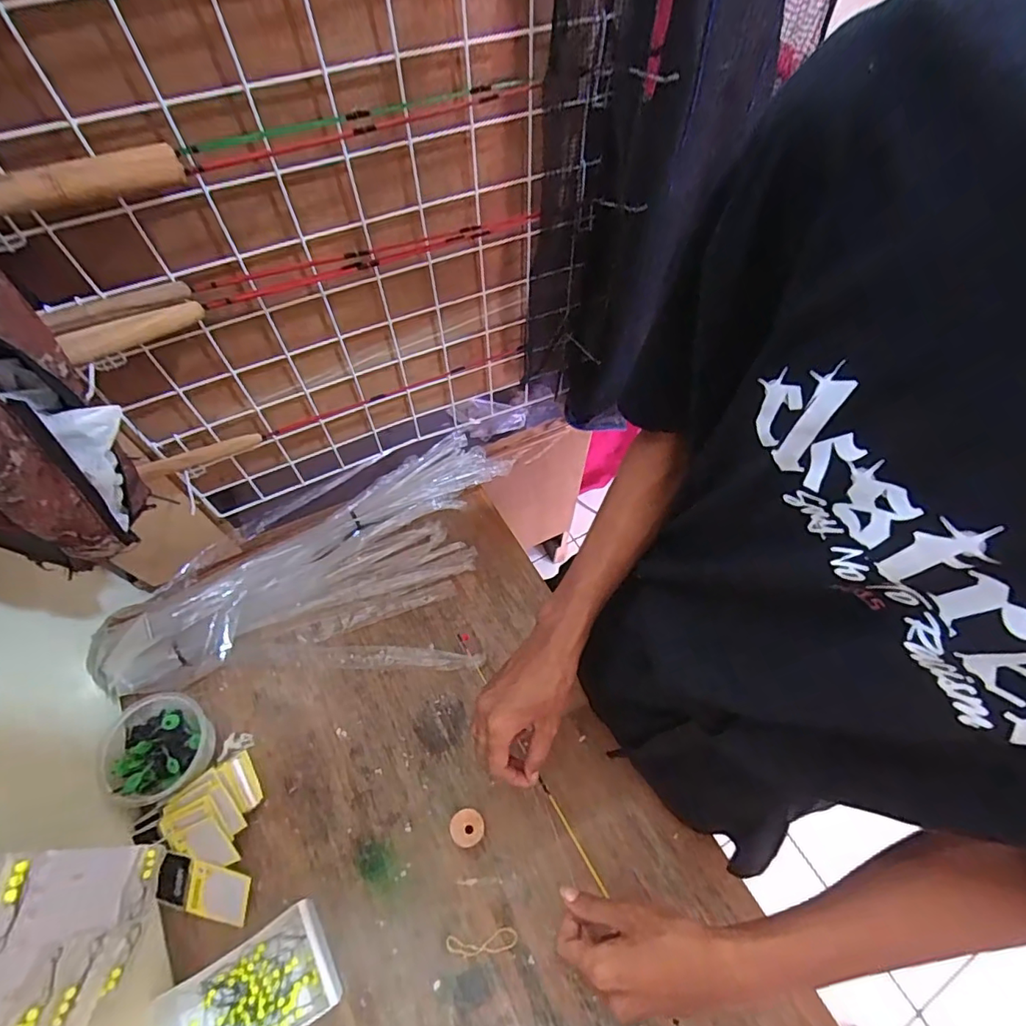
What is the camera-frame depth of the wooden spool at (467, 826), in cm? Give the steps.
Edges: (467, 807), (467, 849)
True span across the view ≈ 4.2 cm
Apparent span = 849 - 807 = 42 px
Focal length ≈ 520 px
Depth = focal length * true span / apparent span = 520 * 4.2 / 42 = 52.0 cm
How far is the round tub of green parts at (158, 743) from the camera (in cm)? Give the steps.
Edges: (102, 750), (215, 750)
True span across the view ≈ 11.9 cm
Apparent span = 215 - 102 = 113 px
Depth = focal length * true span / apparent span = 520 * 11.9 / 113 = 54.8 cm
